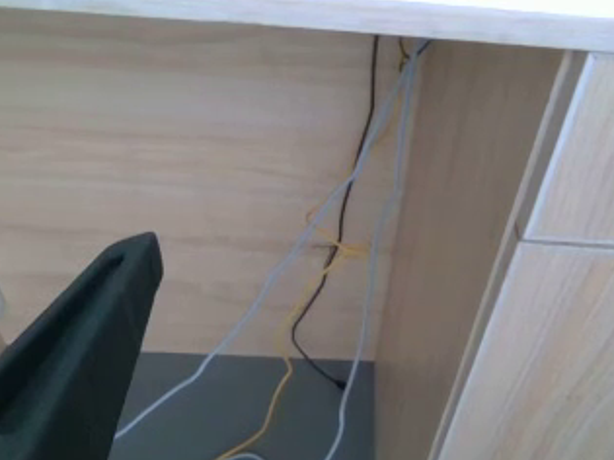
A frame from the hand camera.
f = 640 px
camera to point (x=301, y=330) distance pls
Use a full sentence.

Point (x=301, y=330) lies at roughly 126.1 cm from the camera.

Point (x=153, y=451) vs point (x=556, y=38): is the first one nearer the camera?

nope

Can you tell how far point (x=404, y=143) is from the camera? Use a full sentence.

The distance between the lens and point (x=404, y=143) is 93.4 cm.

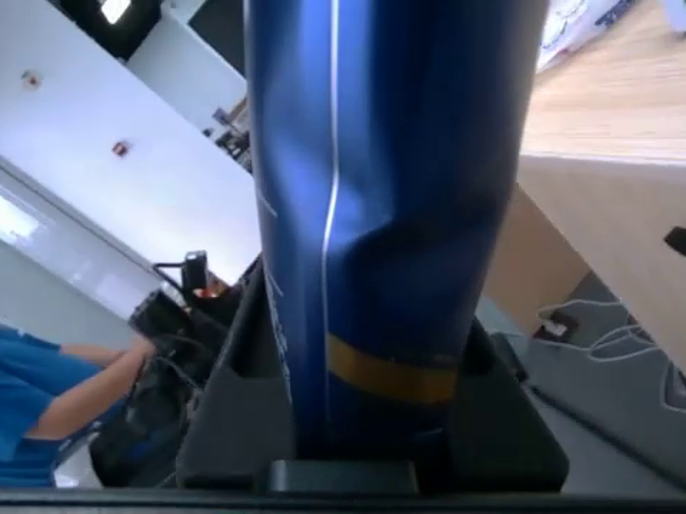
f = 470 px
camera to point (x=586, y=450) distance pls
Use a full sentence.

Point (x=586, y=450) lies at roughly 124.2 cm from the camera.

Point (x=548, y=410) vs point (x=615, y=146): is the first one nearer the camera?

nope

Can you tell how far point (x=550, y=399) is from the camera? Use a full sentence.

The distance between the lens and point (x=550, y=399) is 140.8 cm.

